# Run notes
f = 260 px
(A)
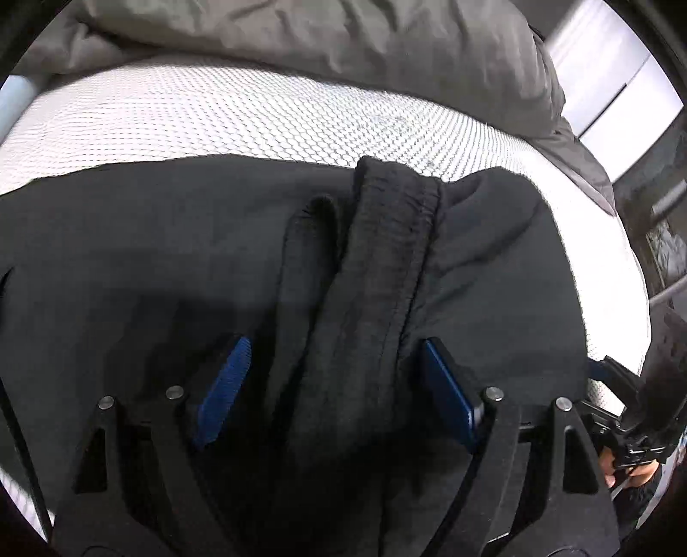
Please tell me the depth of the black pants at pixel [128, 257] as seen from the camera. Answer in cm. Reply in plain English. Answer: 11.9 cm or so.
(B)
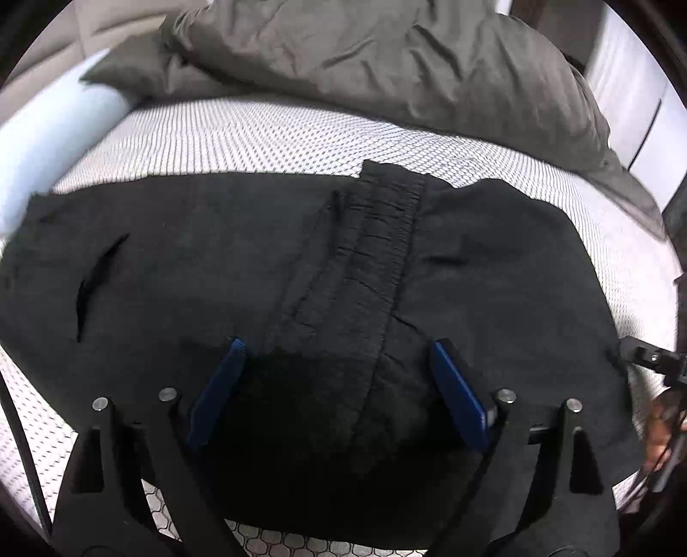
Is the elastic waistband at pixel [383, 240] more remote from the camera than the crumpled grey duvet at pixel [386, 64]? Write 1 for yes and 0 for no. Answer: 0
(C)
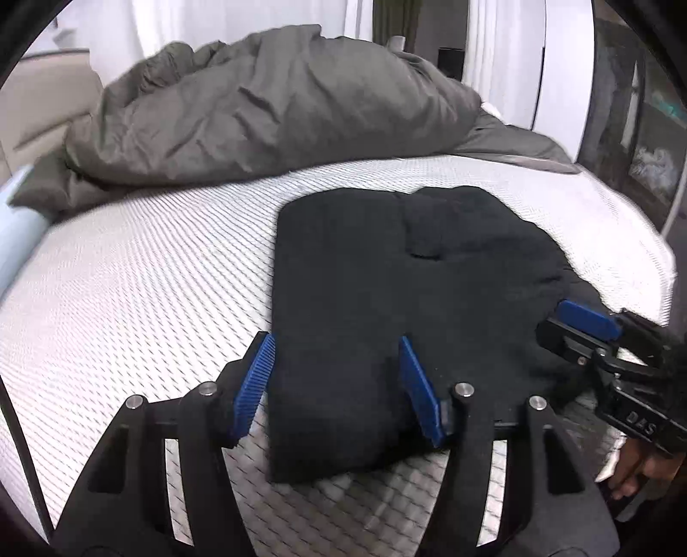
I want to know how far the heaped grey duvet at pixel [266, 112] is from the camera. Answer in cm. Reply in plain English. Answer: Looks like 39.7 cm.
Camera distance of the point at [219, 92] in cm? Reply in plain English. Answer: About 38.7 cm.
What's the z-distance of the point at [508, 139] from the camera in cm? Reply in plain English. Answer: Around 56.7 cm.
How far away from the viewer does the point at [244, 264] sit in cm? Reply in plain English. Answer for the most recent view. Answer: The depth is 26.1 cm.
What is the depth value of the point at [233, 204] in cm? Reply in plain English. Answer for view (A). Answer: Depth: 14.4 cm.
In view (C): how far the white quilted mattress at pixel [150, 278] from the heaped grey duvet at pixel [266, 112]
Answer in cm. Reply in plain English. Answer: Around 34.7 cm, point to point.
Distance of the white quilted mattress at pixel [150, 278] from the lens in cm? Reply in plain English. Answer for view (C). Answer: Estimated at 23.9 cm.
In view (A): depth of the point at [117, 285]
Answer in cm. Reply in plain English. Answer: 11.2 cm.
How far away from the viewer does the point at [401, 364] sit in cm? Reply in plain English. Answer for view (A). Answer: I'd say 11.5 cm.
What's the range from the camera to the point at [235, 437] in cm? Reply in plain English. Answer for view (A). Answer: I'd say 9.5 cm.
